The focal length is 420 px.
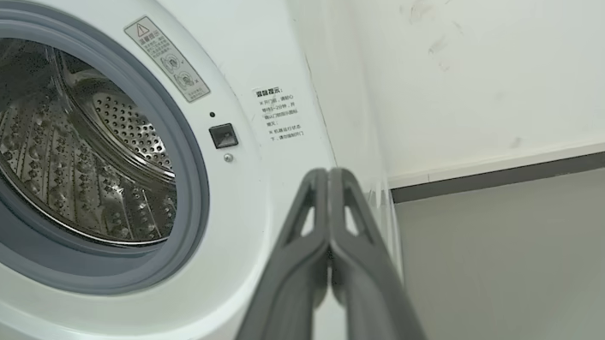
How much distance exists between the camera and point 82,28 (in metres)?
0.37

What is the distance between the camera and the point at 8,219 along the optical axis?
558 mm

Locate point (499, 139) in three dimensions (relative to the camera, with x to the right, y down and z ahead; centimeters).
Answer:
(47.2, -7.4, 99.0)

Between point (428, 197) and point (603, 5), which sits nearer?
point (603, 5)

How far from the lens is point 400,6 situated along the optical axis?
0.90 metres

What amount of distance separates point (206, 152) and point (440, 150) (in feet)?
2.47

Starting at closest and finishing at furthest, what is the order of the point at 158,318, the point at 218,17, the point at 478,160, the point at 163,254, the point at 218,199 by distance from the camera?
the point at 218,17 → the point at 218,199 → the point at 163,254 → the point at 158,318 → the point at 478,160

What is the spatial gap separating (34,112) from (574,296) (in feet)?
3.27

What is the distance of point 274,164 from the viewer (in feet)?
1.26

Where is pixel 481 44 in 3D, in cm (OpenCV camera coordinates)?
(39.1, -27.7, 90.0)

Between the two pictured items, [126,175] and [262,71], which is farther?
[126,175]

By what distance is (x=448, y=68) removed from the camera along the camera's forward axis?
0.94 metres

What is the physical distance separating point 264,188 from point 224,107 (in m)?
0.09

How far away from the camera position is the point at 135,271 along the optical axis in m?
0.51

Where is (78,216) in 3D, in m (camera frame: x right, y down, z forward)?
(-0.403, 0.083, 0.776)

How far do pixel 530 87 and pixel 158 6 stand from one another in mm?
855

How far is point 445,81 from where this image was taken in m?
0.95

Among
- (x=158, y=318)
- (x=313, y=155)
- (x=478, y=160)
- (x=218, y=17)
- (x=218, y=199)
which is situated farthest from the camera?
(x=478, y=160)

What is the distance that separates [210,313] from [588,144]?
3.030ft

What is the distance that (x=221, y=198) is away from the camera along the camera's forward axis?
438 millimetres

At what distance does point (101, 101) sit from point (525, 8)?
2.953 feet

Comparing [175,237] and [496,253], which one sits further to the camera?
[496,253]

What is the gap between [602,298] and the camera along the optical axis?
0.67 meters
